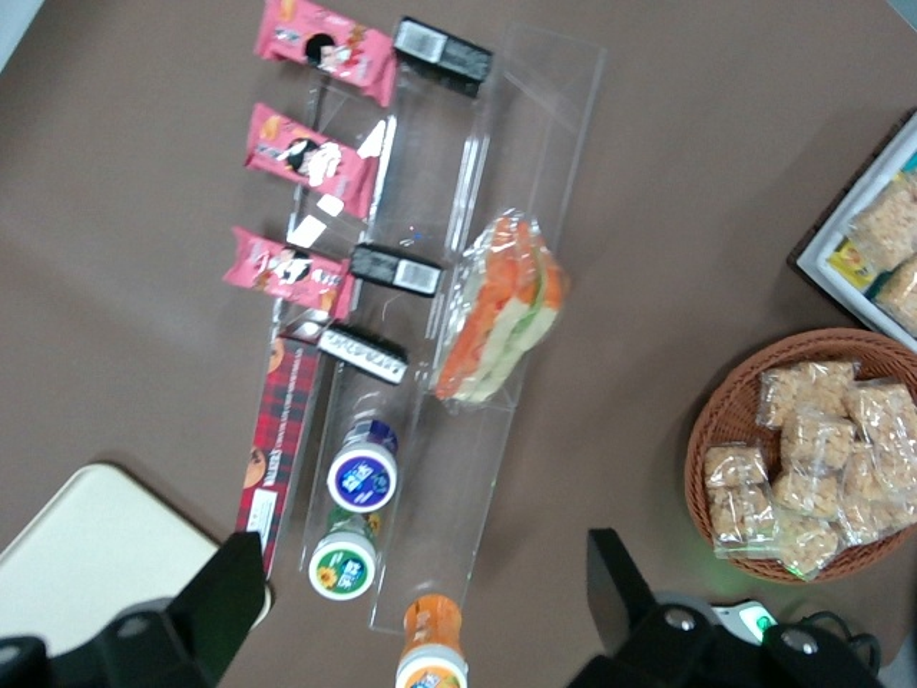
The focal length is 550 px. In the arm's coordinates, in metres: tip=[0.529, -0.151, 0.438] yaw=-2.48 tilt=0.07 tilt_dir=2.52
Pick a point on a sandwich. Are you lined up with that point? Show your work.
Sandwich: at (499, 307)
Where the gripper would land: (446, 348)
Error right in the picture: about 0.037 m
Error up in the picture: about 0.037 m
Picture right, in the arm's axes = (cos(yaw), sin(yaw)) = (cos(-2.48), sin(-2.48)) = (-0.789, -0.614)
Picture up, in the arm's axes = (-sin(yaw), cos(yaw)) = (0.614, -0.789)
Move = error right * picture right + error up * picture up = 0.037 * (-0.789, -0.614) + 0.037 * (0.614, -0.789) = (-0.006, -0.052) m
Goal = tip + move = (0.529, -0.151) + (-0.006, -0.052) = (0.523, -0.203) m
Distance to move = sqrt((-0.006)^2 + (-0.052)^2) = 0.052 m
Lined up (within 0.02 m)? 0.052 >= 0.02, so no
